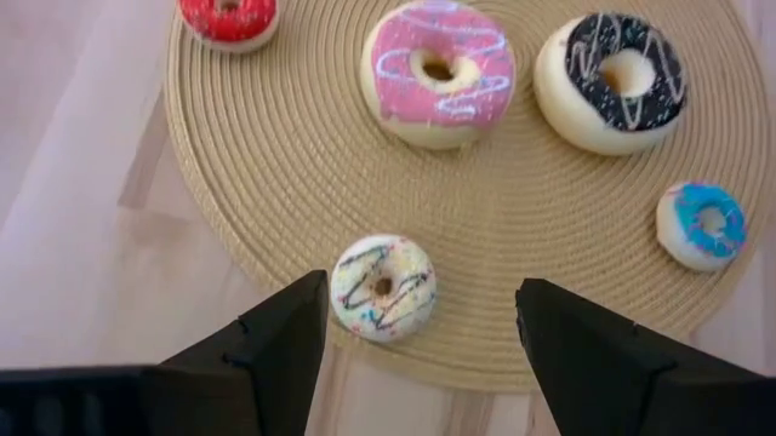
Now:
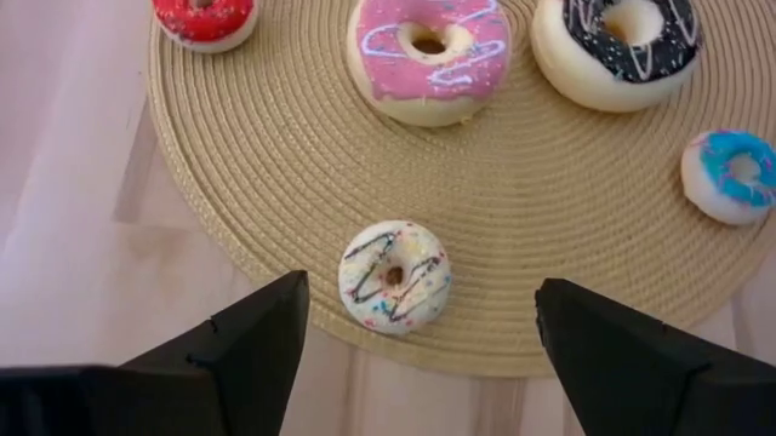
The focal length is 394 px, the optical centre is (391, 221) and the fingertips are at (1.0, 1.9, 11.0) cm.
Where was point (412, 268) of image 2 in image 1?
[401, 281]
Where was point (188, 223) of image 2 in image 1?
[192, 214]
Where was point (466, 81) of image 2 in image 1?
[470, 112]
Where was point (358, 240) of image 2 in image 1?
[353, 249]
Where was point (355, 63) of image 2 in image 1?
[367, 80]
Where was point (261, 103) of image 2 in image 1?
[273, 107]
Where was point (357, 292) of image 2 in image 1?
[347, 299]
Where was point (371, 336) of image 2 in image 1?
[356, 341]
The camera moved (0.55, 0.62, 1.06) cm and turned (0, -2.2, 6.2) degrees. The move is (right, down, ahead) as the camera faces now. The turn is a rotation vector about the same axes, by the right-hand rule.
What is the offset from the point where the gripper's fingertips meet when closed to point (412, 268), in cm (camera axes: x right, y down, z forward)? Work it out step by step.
Match in image 1: (401, 281)
Lens distortion: small
Without the rotation = (401, 281) rotated by (0, 2.2, -6.2) degrees = (423, 279)
Disparity in x = 423 - 412 = 11 px
Pixels from centre = 423 - 391 = 32 px
Depth = (focal length * move right - pixels from centre * move ahead) / disparity = (394 * 0.55 - 32 * 1.06) / 11 = (216.7 - 33.92) / 11 = 182.78 / 11 = 16.6 cm
Right of the camera = (x - centre x) * depth / focal length = (412 - 391) * 16.6 / 394 = 0.9 cm
Down from the camera = (y - centre y) * depth / focal length = (268 - 221) * 16.6 / 394 = 2.0 cm
From the fingertips = (right, down, depth) - fingertips = (0.9, 2.0, 16.6) - (1.0, 1.9, 11.0) = (-0.1, 0.1, 5.6) cm
Is that point where the fingertips would close? no
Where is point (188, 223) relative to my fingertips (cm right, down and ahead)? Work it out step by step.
Match in image 1: (192, 214)
Lens distortion: small
Without the rotation = (192, 214) rotated by (0, 2.2, -6.2) degrees = (211, 234)
Disparity in x = 211 - 188 = 23 px
Pixels from centre = 211 - 391 = -180 px
Depth = (focal length * move right - pixels from centre * move ahead) / disparity = (394 * 0.55 - (-180) * 1.06) / 23 = (216.7 - (-190.8)) / 23 = 407.5 / 23 = 17.7 cm
Right of the camera = (x - centre x) * depth / focal length = (188 - 391) * 17.7 / 394 = -9.1 cm
Down from the camera = (y - centre y) * depth / focal length = (223 - 221) * 17.7 / 394 = 0.1 cm
From the fingertips = (right, down, depth) - fingertips = (-9.1, 0.1, 17.7) - (1.0, 1.9, 11.0) = (-10.1, -1.8, 6.7) cm
Is that point where the fingertips would close? no
